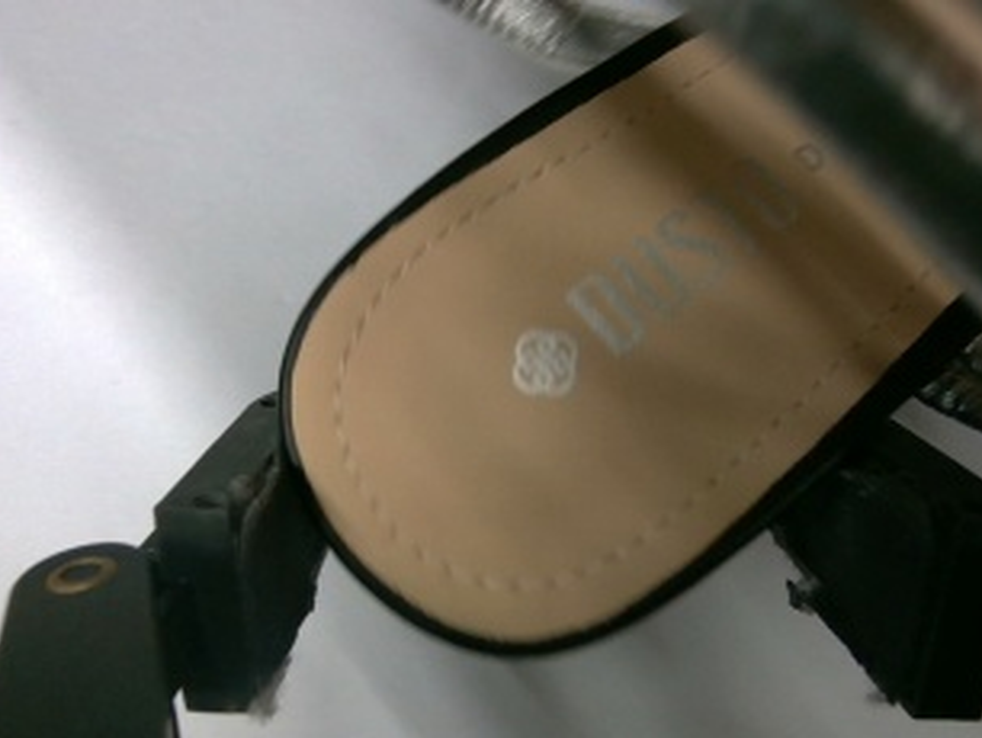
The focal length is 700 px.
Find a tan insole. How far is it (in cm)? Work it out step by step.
Pixel: (592, 344)
Endpoints: (444, 194), (738, 517)
Span in pixels = √((738 − 444)² + (517 − 194)²) = 437 px
Physical span ≈ 4.8 cm
Distance from the camera = focal length × physical span / span in pixels = 700 × 4.8 / 437 = 7.7 cm
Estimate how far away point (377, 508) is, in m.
0.076
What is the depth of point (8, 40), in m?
0.145
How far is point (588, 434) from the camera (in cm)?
7.5
